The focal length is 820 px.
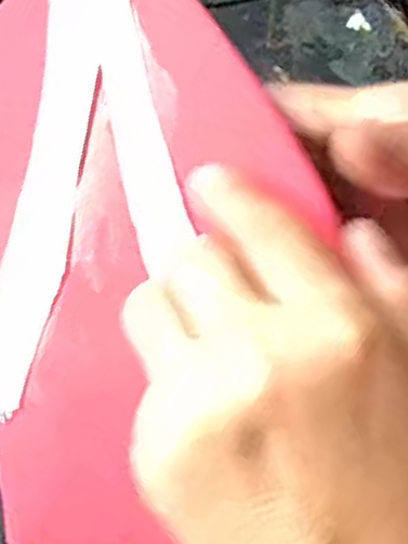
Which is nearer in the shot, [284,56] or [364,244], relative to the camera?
[364,244]

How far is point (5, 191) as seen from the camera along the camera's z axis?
31.4 centimetres

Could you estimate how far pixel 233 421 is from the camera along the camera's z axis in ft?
0.66

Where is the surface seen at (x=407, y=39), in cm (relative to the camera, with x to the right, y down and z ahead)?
(10.5, -11.9, 40.9)

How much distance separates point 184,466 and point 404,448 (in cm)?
5.3

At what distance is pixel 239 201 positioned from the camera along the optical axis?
0.24 meters

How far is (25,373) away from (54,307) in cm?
2.7

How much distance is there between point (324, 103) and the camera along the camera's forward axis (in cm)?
25.3

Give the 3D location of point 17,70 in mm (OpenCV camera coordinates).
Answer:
(-70, -75, 301)

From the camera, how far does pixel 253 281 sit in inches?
8.80

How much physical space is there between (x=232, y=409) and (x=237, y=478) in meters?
0.02

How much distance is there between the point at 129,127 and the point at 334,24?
183 mm

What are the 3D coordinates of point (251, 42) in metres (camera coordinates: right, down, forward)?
(0.025, -0.119, 0.413)

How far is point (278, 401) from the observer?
0.654ft

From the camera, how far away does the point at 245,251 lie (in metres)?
0.23

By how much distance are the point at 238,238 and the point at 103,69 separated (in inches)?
3.57

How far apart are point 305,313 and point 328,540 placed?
0.05 m

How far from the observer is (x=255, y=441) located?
201 millimetres

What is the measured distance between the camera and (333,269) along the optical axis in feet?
0.72
